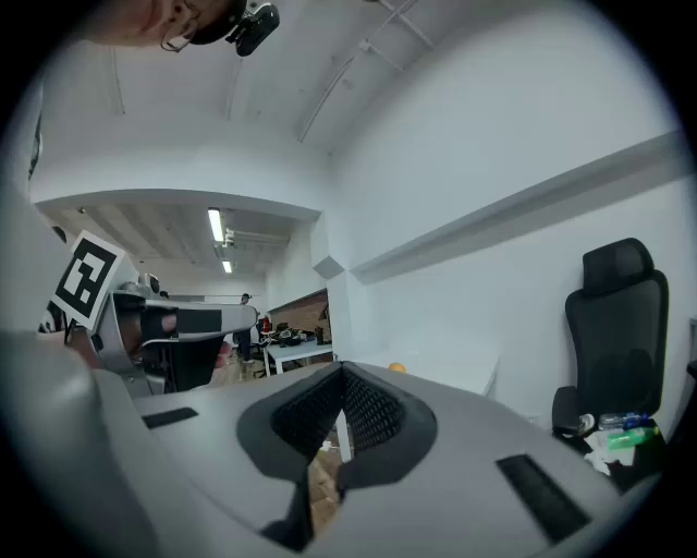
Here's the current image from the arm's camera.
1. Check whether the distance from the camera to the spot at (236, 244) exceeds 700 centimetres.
No
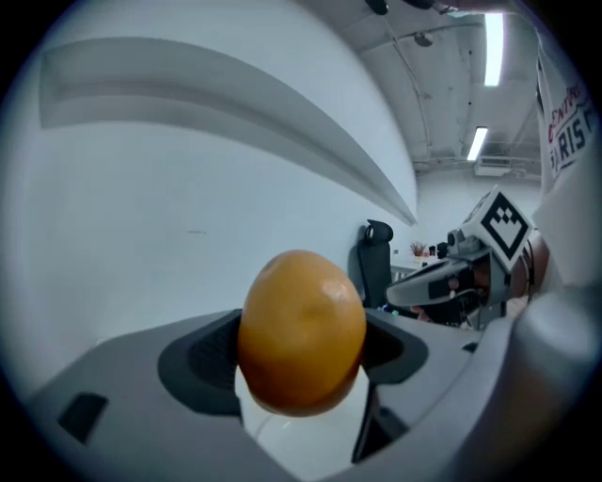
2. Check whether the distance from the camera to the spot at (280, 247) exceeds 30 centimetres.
Yes
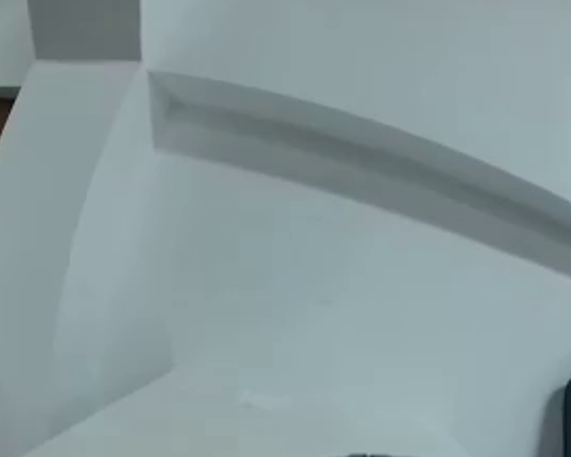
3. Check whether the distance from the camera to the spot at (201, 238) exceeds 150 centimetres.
No
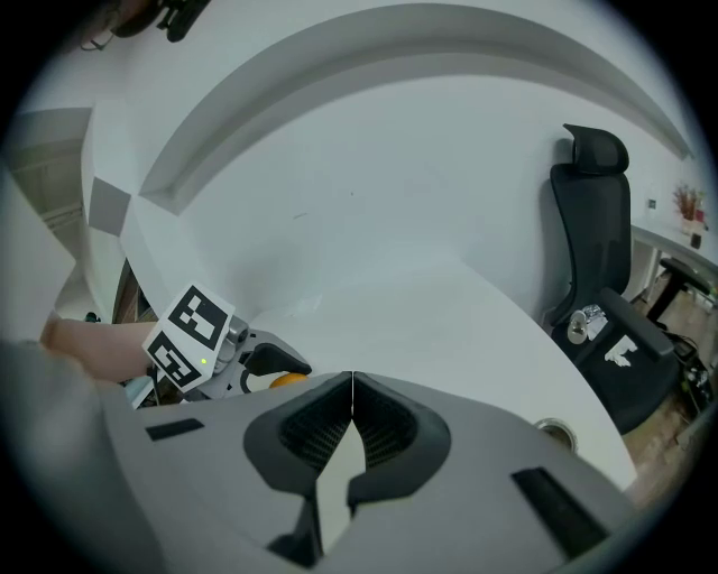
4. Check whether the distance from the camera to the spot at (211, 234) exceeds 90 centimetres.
No
